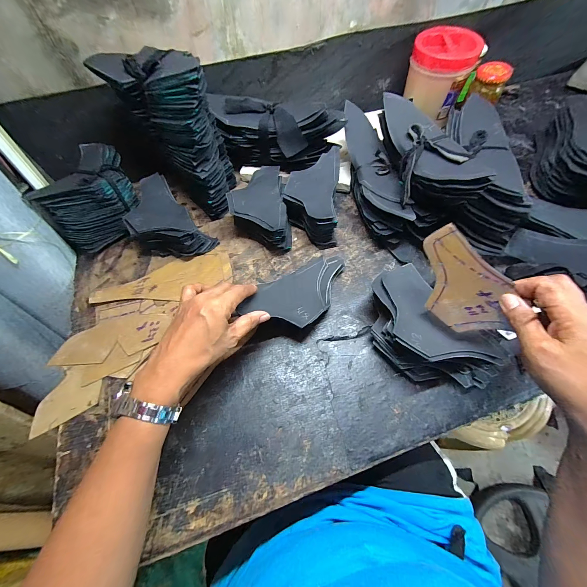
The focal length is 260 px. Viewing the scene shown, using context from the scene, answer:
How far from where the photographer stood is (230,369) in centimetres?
35.9

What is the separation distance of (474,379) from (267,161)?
1.603 ft

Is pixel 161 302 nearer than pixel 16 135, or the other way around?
pixel 161 302

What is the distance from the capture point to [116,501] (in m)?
0.208

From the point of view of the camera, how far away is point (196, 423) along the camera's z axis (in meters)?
0.325

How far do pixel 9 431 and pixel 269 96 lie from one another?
2.495 ft

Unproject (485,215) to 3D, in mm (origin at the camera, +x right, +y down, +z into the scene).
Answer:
(285, -116, 393)

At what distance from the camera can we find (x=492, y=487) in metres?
0.874

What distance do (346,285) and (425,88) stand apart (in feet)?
1.511

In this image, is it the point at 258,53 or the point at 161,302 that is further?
the point at 258,53

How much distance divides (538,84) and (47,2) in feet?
3.422

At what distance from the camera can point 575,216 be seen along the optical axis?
403mm

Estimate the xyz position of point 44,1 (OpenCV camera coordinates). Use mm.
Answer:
(-355, -418, 377)

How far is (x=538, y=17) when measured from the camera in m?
0.587

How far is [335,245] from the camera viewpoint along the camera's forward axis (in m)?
0.456

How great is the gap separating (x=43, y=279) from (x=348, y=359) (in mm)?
494

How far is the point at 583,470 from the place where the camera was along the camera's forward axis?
0.214 meters

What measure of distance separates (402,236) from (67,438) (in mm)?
538

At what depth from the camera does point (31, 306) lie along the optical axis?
432 millimetres

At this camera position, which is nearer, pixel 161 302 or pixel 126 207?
pixel 161 302

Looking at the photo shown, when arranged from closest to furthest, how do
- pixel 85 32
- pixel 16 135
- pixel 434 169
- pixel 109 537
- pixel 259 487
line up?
pixel 109 537 → pixel 259 487 → pixel 434 169 → pixel 85 32 → pixel 16 135

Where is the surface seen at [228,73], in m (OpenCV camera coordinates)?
(-0.123, -0.417, 0.500)

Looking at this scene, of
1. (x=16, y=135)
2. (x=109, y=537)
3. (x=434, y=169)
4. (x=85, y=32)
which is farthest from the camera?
(x=16, y=135)
